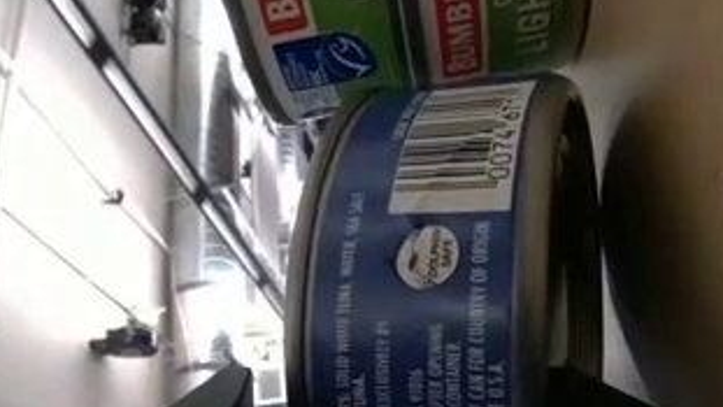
Measured from the camera, the blue-labelled can near (447,312) is 10 cm away.
The camera sees point (154,152) at a depth of 461 cm.
The distance from the blue-labelled can near (447,312) to point (145,370) is 438 cm.
Between point (168,243) and point (626,170), the one lying at greater depth is point (168,243).
